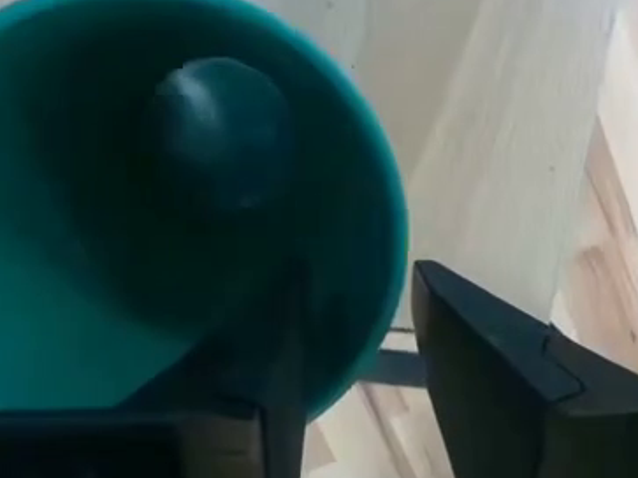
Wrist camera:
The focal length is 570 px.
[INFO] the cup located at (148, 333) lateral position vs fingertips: left by 2 inches
